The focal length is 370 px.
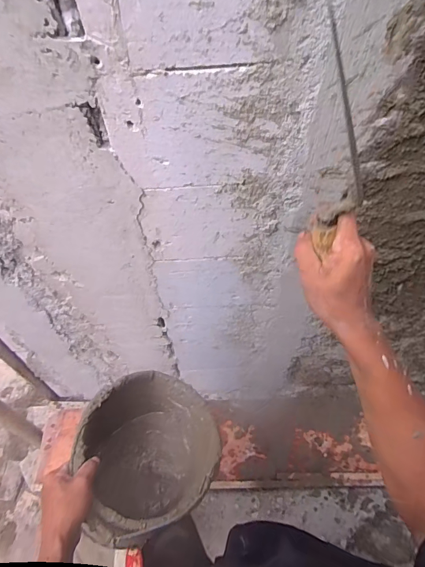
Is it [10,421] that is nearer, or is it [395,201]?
[395,201]

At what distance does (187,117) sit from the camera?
22.33 inches

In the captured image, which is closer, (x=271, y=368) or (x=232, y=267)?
(x=232, y=267)

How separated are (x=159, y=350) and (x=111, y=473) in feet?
1.44

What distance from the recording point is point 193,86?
530 mm

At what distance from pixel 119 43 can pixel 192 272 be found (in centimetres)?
48.0

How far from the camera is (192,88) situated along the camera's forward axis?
53.3cm

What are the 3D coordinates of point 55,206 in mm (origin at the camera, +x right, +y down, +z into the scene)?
(-288, -140, 684)

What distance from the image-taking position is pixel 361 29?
0.47m

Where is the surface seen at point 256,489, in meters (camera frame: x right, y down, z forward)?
(0.152, 0.720, 1.299)

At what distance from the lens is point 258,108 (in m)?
0.56

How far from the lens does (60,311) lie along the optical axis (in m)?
0.96

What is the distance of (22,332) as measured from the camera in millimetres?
1057

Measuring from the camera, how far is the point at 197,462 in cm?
71.4

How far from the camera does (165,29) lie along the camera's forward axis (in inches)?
18.65

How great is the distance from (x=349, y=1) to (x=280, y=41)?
8.8cm

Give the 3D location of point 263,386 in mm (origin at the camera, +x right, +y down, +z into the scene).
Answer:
(183, 369, 1334)

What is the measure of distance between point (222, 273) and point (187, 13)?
518 millimetres

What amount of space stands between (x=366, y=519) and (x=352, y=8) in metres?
1.40

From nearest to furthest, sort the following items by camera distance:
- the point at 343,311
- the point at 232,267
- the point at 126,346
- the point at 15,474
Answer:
the point at 343,311
the point at 232,267
the point at 126,346
the point at 15,474

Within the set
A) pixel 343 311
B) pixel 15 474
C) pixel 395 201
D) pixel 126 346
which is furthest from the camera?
pixel 15 474

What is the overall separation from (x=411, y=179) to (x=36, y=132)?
63.7 centimetres

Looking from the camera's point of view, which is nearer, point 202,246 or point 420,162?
point 420,162
